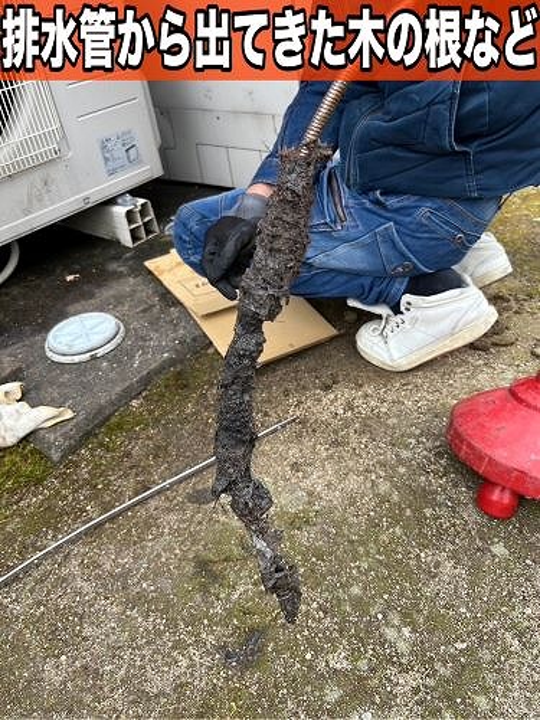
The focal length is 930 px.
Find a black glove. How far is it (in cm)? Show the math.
Pixel: (232, 244)
Edge pixels: (216, 288), (251, 195)
Span in pixels = √((251 − 216)² + (288 − 195)²) = 99 px
Physical span ≈ 18.3 cm
Distance from the camera = focal length × physical span / span in pixels = 930 × 18.3 / 99 = 171.9 cm
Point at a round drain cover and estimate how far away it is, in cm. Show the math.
Pixel: (84, 337)
Edge pixels: (45, 349), (123, 326)
Span in pixels = √((123 − 45)² + (349 − 326)²) = 81 px
Physical span ≈ 17.8 cm
Distance from the camera = focal length × physical span / span in pixels = 930 × 17.8 / 81 = 204.4 cm
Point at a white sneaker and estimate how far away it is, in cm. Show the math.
Pixel: (424, 327)
Edge pixels: (357, 347), (493, 307)
Span in pixels = √((493 − 357)² + (347 − 307)²) = 142 px
Physical span ≈ 28.0 cm
Distance from the camera = focal length × physical span / span in pixels = 930 × 28.0 / 142 = 183.4 cm
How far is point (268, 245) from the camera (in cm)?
119.3
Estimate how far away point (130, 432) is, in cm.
182.2
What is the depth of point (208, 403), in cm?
185.9
